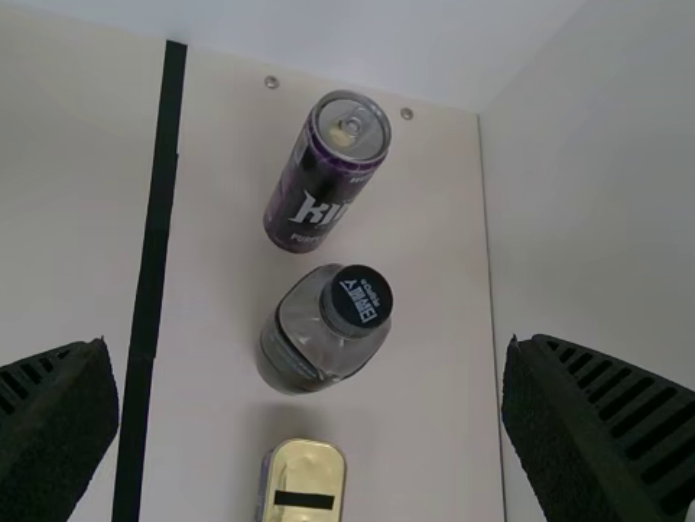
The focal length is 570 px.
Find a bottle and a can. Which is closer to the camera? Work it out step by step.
Bottle: at (328, 326), depth ≈ 33.0 cm
Can: at (344, 138), depth ≈ 36.6 cm
Compare the depths: 33.0 < 36.6
Closer: bottle
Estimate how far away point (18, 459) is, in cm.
7.3
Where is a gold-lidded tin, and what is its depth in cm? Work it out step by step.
Pixel: (302, 476)
Edge pixels: (257, 512), (340, 520)
Size in the image = √((340 − 257)² + (520 − 512)²) = 83 px
True size ≈ 5.9 cm
Distance = focal length × true size / size in the image = 570 × 5.9 / 83 = 40.5 cm
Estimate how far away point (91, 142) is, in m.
0.462
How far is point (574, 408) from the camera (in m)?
0.089
